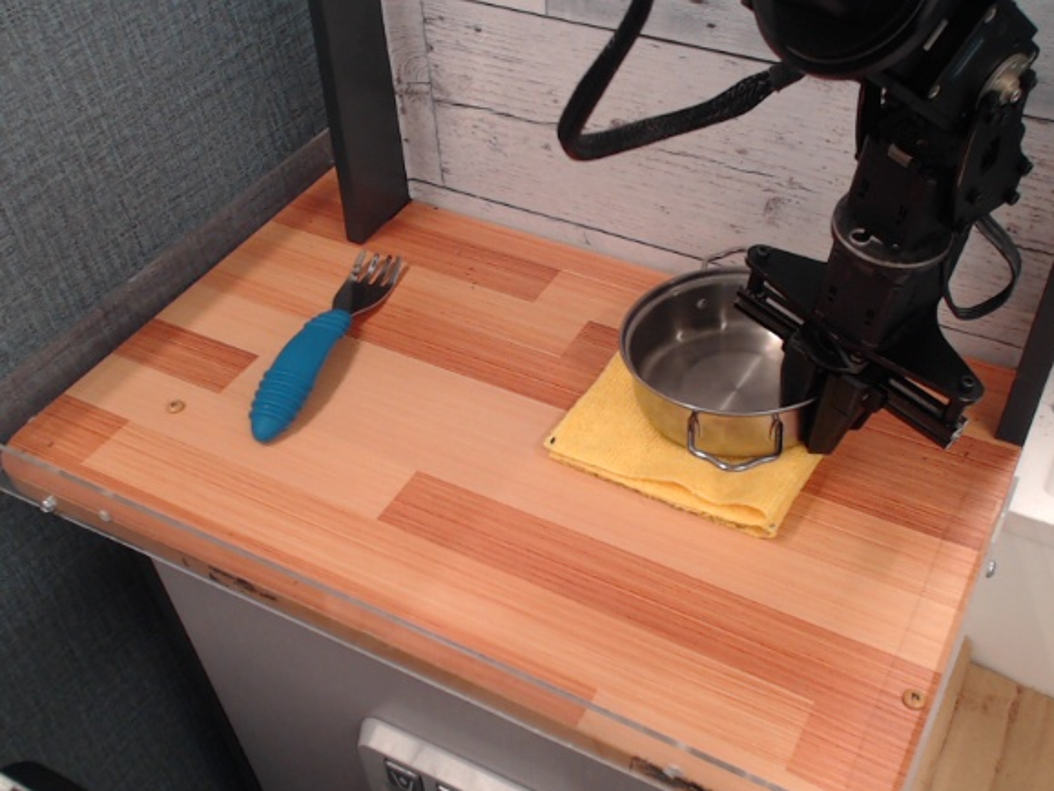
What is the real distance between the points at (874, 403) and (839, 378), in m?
0.019
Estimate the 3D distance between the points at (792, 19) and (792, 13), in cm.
0.8
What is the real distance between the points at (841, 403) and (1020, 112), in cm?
12.9
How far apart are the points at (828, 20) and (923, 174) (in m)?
0.115
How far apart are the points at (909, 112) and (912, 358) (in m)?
0.088
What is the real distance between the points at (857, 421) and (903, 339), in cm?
3.7
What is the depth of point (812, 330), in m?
0.422
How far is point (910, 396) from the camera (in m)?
0.410
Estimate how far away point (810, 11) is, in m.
0.235
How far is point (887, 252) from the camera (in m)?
0.364
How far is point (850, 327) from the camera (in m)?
0.399
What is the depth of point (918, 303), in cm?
40.2
